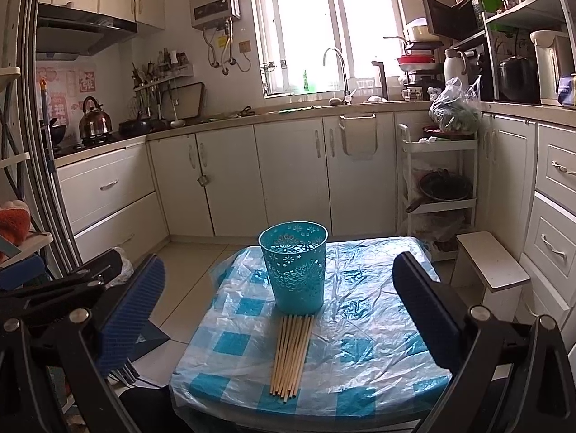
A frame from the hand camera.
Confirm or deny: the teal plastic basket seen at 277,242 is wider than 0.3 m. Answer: No
